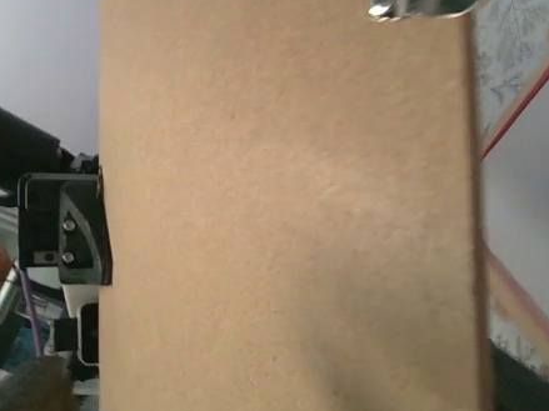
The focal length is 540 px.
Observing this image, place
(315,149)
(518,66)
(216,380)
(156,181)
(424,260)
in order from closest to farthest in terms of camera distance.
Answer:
(424,260), (315,149), (216,380), (156,181), (518,66)

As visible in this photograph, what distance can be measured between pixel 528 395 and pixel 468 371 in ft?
0.045

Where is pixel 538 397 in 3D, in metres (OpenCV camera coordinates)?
(0.033, 0.024, 0.069)

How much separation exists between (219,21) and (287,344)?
82 millimetres

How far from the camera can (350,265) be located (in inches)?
3.23

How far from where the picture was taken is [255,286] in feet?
0.377

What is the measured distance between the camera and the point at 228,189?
12.9 centimetres

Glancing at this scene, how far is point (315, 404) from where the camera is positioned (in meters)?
0.092

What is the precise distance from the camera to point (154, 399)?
0.666 ft

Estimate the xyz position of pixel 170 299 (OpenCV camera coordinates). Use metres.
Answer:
(-0.035, 0.032, 0.180)

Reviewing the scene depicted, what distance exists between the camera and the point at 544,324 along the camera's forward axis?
41.0cm

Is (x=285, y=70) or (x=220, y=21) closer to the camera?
(x=285, y=70)

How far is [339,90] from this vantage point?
8.4 cm

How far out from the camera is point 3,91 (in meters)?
0.778

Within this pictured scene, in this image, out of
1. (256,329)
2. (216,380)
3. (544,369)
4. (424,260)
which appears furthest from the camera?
(544,369)

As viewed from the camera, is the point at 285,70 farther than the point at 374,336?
Yes

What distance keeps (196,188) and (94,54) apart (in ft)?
2.250

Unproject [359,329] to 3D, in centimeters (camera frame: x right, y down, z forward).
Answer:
(1.2, 1.8, 8.0)

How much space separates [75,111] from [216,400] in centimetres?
74.9

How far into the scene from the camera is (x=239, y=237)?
0.402 ft

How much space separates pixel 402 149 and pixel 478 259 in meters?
0.017

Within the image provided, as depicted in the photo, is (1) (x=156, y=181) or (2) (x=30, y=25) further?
(2) (x=30, y=25)

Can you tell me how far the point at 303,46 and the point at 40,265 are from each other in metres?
0.303
